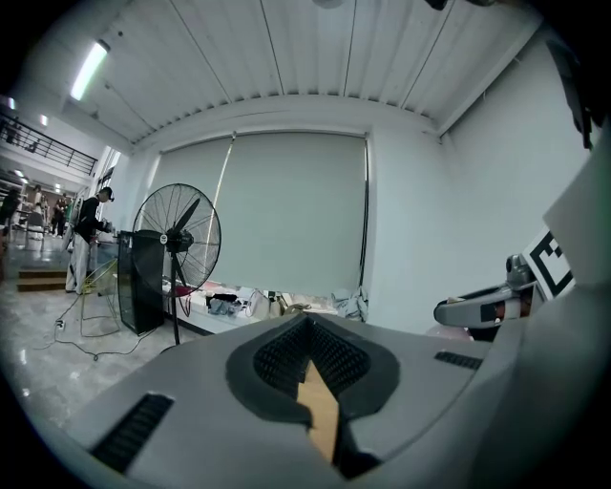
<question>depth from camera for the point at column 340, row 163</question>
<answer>Estimated at 1.46 metres.</answer>
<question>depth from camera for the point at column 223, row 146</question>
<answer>About 1.55 metres.</answer>
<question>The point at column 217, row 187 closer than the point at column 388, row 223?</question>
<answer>no</answer>
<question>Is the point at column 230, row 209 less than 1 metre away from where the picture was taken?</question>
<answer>no</answer>
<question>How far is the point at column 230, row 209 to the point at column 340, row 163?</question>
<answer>It comes to 1.33 metres.</answer>
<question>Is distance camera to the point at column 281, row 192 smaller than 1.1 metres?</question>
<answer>no</answer>
